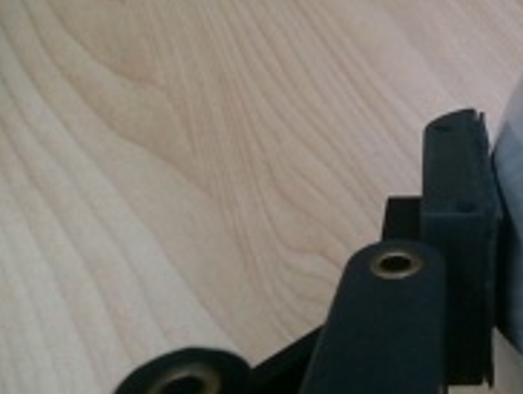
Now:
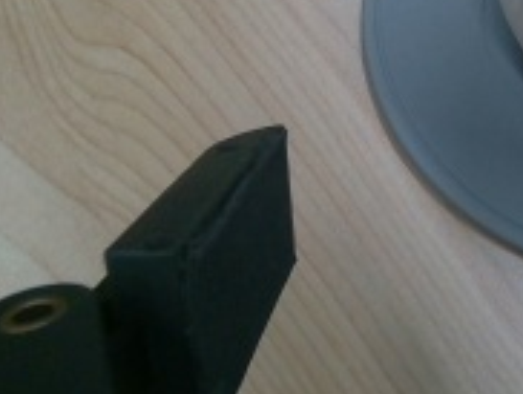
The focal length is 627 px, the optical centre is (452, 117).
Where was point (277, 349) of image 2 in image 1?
out of view
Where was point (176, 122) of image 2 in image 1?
hidden
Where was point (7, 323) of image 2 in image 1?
on the gripper
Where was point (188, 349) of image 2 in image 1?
on the gripper
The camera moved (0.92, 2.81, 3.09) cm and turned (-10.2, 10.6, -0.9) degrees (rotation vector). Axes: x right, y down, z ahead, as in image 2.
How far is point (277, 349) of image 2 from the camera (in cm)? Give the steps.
Match in image 1: out of view, so can't triangulate
Estimated depth ≈ 15.6 cm
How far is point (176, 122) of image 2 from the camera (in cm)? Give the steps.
Match in image 1: hidden, so can't triangulate
Estimated depth ≈ 17.3 cm
